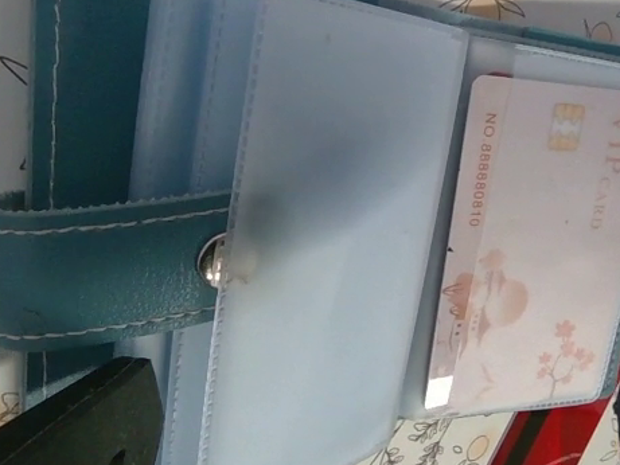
do i go right to grab the pale pink VIP card? Answer: yes
How far in the gripper's pointing direction does the pale pink VIP card lie beyond the fingertips in cm? Answer: 5.5 centimeters
